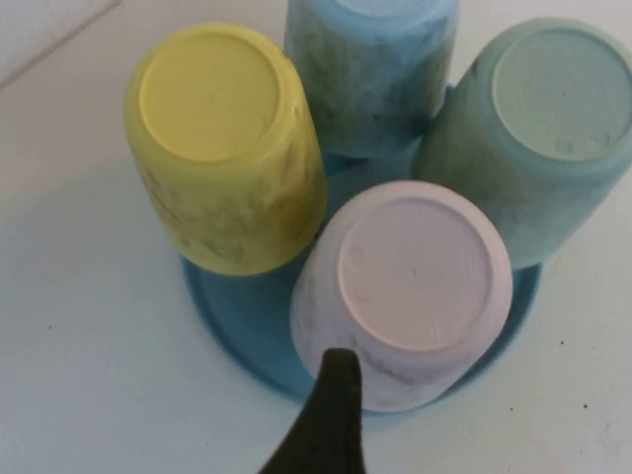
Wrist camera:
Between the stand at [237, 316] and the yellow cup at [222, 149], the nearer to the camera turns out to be the yellow cup.
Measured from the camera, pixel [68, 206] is 36 cm away.
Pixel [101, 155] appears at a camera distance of 36 cm.
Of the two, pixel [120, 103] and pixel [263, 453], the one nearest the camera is pixel [263, 453].
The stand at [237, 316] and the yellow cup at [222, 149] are 17 cm apart.
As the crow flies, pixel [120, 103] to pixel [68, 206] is 7 cm.
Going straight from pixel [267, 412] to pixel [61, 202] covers 17 cm.
